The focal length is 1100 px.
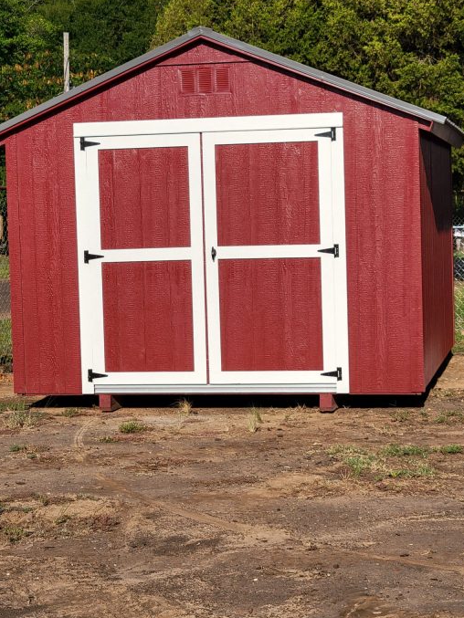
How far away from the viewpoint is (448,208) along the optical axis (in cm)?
1220

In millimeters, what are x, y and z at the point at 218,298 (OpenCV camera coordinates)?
(-116, -97, 9637)

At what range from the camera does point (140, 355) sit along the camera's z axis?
9.80m

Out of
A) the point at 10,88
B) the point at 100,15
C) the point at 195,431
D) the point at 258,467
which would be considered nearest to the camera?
the point at 258,467

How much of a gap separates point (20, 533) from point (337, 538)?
65.5 inches

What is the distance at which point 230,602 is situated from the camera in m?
4.74

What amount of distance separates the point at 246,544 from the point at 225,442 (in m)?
2.79

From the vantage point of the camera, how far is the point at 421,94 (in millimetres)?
23741

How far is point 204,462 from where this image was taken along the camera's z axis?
766cm

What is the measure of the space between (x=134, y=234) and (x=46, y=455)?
2.52 meters

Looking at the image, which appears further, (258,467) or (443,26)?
(443,26)

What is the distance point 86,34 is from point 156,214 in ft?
158

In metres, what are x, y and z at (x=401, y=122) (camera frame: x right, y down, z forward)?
(1.43, -1.57, 9.22)

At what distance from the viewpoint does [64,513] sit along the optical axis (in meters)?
6.25

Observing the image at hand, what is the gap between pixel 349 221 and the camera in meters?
9.42

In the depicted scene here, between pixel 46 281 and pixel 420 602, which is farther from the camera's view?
pixel 46 281

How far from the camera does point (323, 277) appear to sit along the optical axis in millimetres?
9450

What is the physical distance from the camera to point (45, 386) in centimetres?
1006

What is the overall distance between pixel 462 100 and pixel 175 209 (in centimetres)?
1497

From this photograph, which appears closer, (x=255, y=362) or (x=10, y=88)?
(x=255, y=362)

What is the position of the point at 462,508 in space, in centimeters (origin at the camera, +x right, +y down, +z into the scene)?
(129, 111, 618)

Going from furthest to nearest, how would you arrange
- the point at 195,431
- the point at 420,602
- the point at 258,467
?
the point at 195,431
the point at 258,467
the point at 420,602

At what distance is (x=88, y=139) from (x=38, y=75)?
2491 cm
